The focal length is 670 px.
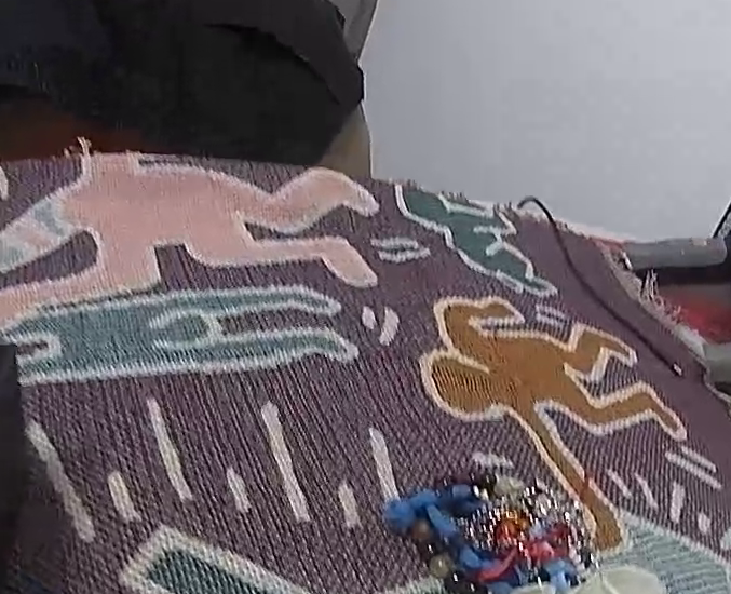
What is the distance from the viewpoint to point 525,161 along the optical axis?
49.28 inches

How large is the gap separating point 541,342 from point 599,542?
0.507 feet

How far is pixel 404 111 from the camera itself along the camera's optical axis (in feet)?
5.23

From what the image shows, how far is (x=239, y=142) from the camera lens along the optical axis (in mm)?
606

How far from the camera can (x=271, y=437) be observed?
26.1 cm

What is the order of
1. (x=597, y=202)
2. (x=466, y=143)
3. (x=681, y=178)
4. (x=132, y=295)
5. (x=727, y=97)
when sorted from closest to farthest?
(x=132, y=295) → (x=727, y=97) → (x=681, y=178) → (x=597, y=202) → (x=466, y=143)

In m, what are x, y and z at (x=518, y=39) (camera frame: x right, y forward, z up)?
(0.304, 1.254, 0.537)

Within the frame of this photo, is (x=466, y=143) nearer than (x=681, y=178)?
No

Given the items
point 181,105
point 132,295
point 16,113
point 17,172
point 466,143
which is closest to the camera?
point 132,295

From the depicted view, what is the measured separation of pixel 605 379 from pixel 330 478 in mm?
214

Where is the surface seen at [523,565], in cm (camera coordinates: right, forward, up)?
(5.6, 21.3, -9.1)

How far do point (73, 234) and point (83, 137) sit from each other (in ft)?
0.81

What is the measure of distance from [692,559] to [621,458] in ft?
0.22

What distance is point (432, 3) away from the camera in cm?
149.2

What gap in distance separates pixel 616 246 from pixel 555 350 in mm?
258

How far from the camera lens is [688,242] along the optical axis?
54.3 centimetres

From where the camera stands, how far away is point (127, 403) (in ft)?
0.83

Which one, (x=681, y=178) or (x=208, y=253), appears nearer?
(x=208, y=253)

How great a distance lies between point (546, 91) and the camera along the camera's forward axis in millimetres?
1195

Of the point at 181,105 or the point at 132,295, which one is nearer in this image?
the point at 132,295

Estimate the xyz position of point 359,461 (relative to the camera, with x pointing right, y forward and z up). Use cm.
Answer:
(-0.3, 26.4, -6.7)

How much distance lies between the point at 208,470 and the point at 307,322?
0.12m

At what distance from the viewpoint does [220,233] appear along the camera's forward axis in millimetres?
401
